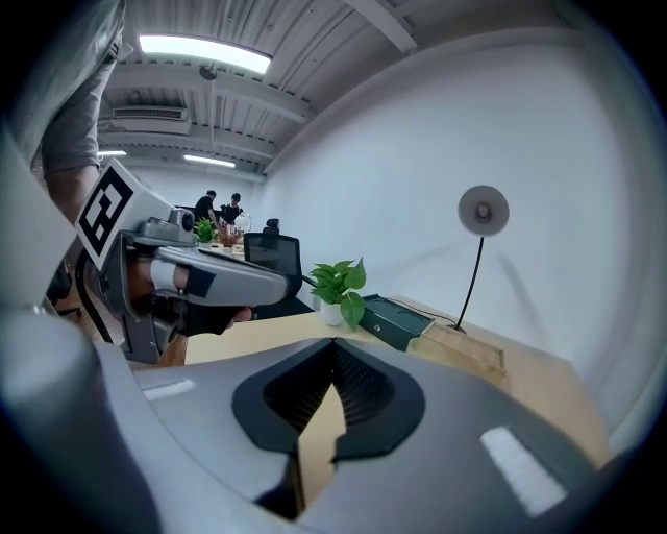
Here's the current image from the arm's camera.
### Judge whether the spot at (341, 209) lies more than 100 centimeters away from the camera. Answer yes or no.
Yes.

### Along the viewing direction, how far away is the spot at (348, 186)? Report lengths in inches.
50.4 inches.

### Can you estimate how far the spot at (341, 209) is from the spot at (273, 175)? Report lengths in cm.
270.0 centimeters.

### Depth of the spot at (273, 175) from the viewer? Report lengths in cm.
311.0 centimeters.

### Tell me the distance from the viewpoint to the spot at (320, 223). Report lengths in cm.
159.7 centimeters.

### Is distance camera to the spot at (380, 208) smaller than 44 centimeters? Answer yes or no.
No.

